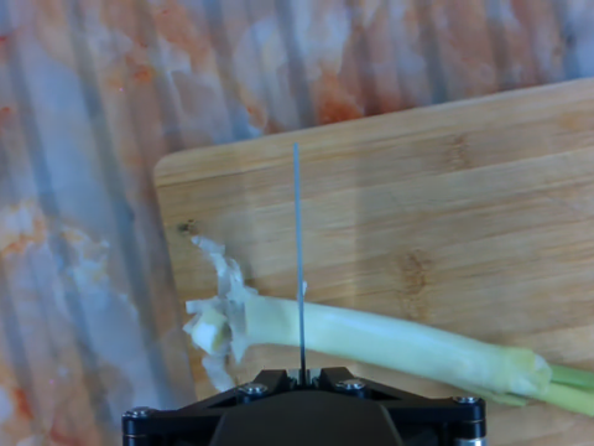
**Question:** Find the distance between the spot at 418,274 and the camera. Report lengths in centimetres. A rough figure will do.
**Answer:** 32 centimetres

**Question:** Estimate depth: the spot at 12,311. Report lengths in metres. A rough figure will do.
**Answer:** 0.34 metres

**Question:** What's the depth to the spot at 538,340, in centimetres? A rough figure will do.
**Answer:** 32 centimetres

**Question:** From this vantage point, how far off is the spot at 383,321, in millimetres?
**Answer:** 310 millimetres

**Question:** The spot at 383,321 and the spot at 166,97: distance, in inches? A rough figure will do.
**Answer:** 7 inches

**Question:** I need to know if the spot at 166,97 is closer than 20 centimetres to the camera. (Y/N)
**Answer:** N

